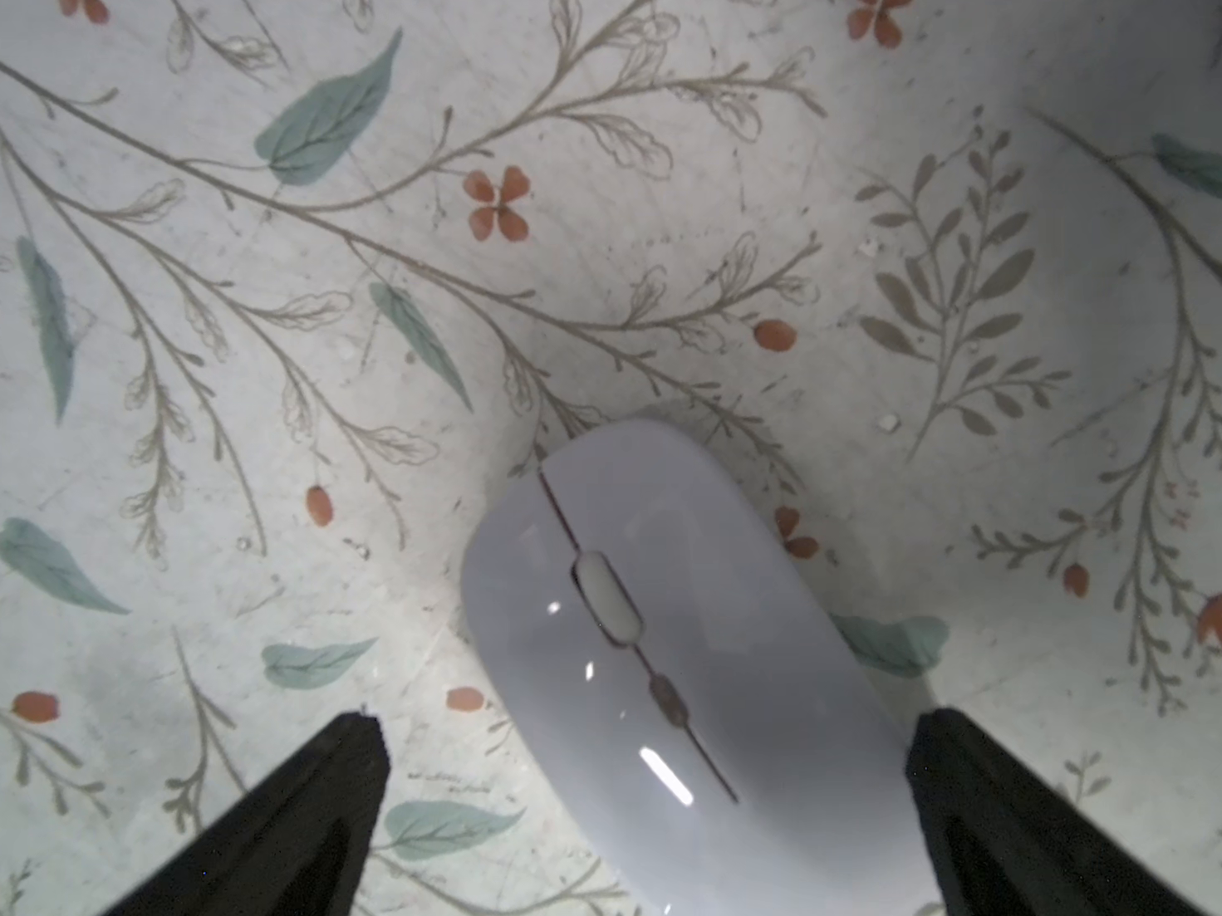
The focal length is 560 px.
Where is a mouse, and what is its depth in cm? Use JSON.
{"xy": [714, 740], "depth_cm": 9.2}
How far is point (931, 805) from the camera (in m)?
0.089
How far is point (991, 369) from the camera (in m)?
0.106
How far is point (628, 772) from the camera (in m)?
0.095
